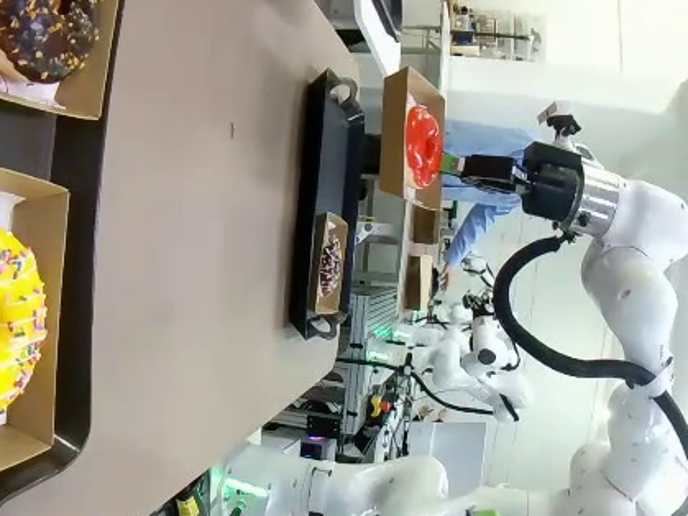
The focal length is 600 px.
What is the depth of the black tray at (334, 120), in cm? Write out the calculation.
Real size ≈ 40.5 cm
Opposite edges: (316, 335), (338, 78)
Size in pixels = √((338 - 316)² + (335 - 78)²) = 258 px
Distance = focal length × real size / size in pixels = 600 × 40.5 / 258 = 94.2 cm
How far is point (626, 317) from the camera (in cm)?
64.8
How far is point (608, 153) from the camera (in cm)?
416.3
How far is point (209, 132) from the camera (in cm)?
54.4
